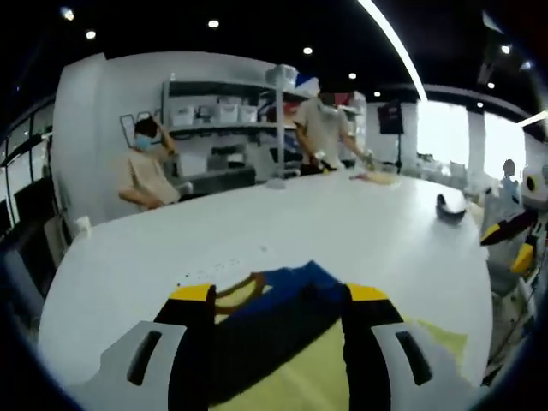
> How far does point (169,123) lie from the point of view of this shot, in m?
Roughly 1.57 metres.
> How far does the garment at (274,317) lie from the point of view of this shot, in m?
Roughly 0.26 metres.
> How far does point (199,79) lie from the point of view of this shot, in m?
Roughly 1.56 metres.
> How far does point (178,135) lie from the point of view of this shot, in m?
Roughly 2.11 metres.
